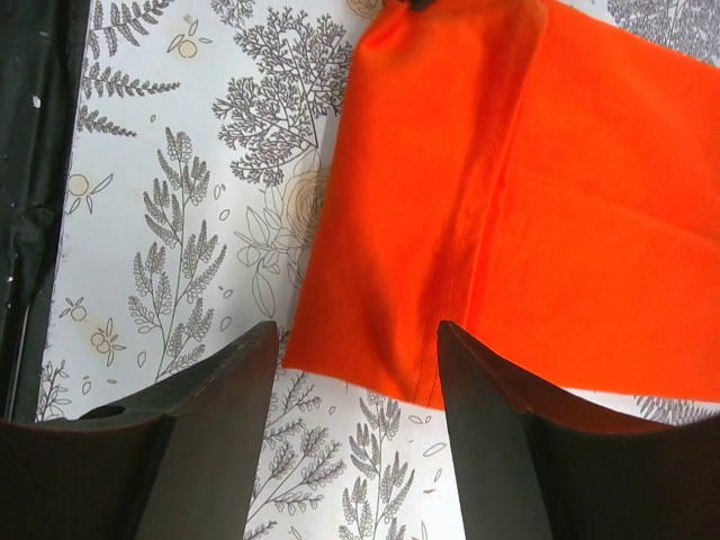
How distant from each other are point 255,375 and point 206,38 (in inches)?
5.96

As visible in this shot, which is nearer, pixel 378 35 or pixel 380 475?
pixel 378 35

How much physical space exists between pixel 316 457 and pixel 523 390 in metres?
0.145

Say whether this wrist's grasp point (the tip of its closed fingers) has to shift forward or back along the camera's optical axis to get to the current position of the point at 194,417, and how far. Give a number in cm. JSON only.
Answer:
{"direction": "back", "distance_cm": 7.3}

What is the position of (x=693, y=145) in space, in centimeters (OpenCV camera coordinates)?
(19.3, -7.5, 25.3)

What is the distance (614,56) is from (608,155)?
53 millimetres

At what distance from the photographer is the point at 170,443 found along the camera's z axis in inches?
2.63

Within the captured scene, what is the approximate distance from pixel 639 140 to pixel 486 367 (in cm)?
21.5

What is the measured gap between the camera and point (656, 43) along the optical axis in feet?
0.835

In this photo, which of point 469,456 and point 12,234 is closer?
point 469,456

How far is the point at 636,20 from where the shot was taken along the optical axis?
0.250 m

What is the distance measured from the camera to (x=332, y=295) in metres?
0.192

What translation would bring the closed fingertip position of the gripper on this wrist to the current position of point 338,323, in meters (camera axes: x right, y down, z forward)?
(-0.008, 0.002, 0.044)

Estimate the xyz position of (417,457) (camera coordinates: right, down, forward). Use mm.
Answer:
(29, 92, 221)

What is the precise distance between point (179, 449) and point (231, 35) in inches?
7.16

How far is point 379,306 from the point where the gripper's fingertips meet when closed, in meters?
0.042

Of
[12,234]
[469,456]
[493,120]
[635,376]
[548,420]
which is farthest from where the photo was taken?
[635,376]

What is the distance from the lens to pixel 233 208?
0.636 ft

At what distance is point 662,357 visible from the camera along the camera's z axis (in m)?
0.253

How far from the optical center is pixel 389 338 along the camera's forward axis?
190 millimetres

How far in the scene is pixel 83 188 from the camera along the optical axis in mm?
178

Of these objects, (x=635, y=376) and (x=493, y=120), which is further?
(x=635, y=376)

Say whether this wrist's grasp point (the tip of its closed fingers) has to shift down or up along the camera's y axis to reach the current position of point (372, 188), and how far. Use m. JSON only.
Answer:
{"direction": "up", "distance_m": 0.056}

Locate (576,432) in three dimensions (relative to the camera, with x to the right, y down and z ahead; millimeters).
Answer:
(27, 20, 55)

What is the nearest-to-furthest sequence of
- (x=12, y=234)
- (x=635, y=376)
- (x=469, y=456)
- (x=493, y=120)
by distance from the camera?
(x=469, y=456)
(x=12, y=234)
(x=493, y=120)
(x=635, y=376)

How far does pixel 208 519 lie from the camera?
8.4 centimetres

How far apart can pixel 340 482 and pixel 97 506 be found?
0.172 m
